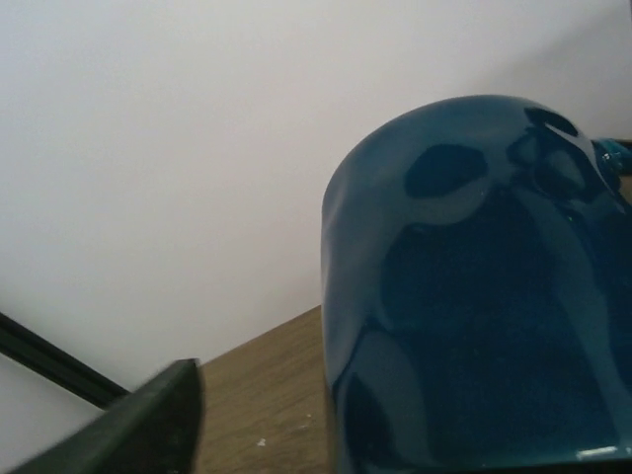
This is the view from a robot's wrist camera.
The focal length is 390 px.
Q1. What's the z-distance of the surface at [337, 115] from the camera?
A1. The estimated depth of the surface at [337, 115] from the camera is 398 mm.

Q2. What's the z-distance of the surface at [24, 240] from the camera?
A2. The estimated depth of the surface at [24, 240] from the camera is 447 mm.

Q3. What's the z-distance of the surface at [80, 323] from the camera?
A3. The estimated depth of the surface at [80, 323] from the camera is 527 mm.

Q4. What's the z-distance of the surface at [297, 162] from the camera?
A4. The estimated depth of the surface at [297, 162] from the camera is 423 mm.

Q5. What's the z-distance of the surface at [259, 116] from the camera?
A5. The estimated depth of the surface at [259, 116] from the camera is 391 mm.

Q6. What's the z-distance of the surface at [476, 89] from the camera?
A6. The estimated depth of the surface at [476, 89] from the camera is 395 mm.

